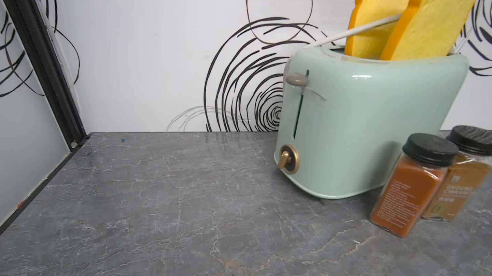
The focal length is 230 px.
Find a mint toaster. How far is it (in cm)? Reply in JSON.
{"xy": [357, 103], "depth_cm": 22.8}
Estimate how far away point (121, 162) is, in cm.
37.2
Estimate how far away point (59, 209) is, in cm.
28.8
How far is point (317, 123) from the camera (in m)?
0.252
